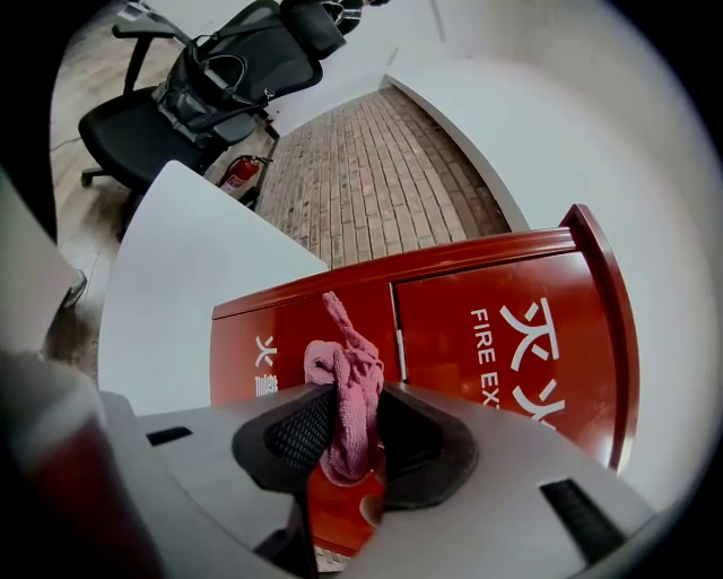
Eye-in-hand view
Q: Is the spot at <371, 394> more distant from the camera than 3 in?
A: yes
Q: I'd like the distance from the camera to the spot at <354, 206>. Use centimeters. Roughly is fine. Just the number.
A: 74
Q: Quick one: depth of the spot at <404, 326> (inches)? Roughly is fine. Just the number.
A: 5
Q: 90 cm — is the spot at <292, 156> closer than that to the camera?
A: no
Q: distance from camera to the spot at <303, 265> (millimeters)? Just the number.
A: 545
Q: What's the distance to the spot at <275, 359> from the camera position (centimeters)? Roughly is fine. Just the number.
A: 16
